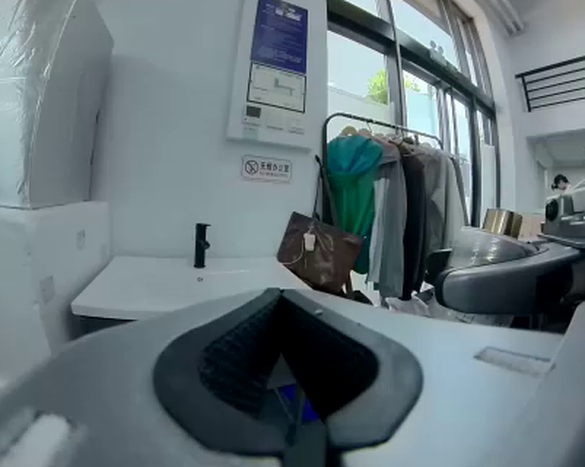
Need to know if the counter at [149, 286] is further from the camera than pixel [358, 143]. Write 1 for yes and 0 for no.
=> 0
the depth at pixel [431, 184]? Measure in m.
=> approximately 1.141 m
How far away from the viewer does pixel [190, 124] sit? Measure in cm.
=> approximately 79.7 cm
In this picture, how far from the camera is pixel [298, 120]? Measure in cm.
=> approximately 96.1 cm
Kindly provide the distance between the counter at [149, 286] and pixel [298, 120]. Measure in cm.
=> approximately 92.7 cm
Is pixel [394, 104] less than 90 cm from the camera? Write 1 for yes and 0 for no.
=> 0
